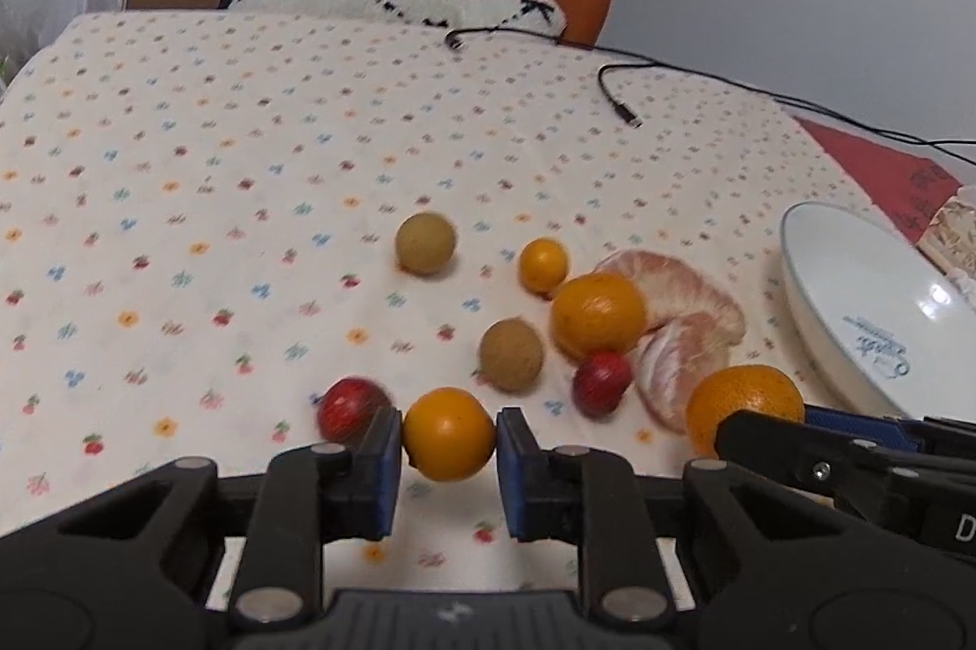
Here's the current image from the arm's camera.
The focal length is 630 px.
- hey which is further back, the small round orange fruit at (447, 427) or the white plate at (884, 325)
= white plate
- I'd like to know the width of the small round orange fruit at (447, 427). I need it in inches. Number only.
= 0.9
